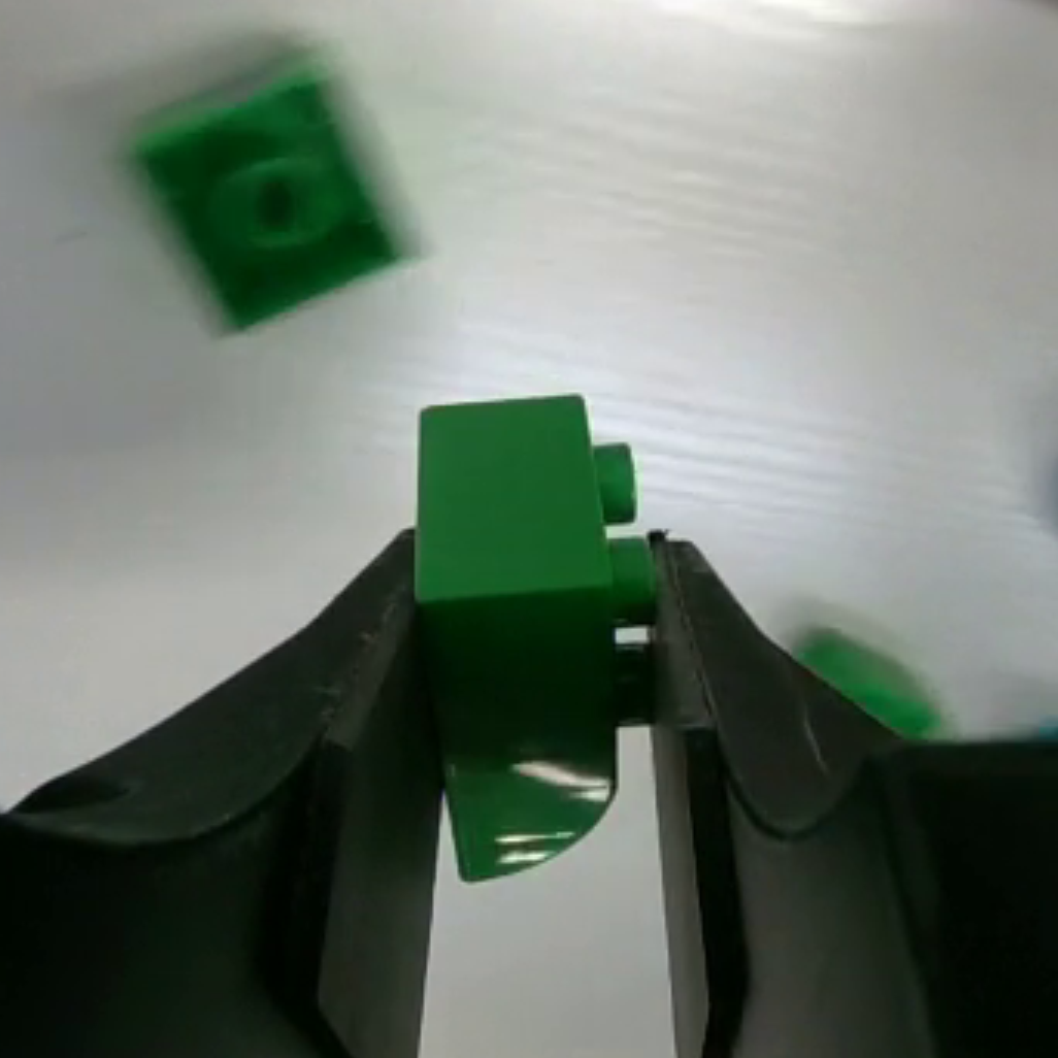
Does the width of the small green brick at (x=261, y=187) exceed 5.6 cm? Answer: No.
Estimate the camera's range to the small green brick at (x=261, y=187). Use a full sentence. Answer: The image puts the small green brick at (x=261, y=187) at a depth of 17.8 cm.
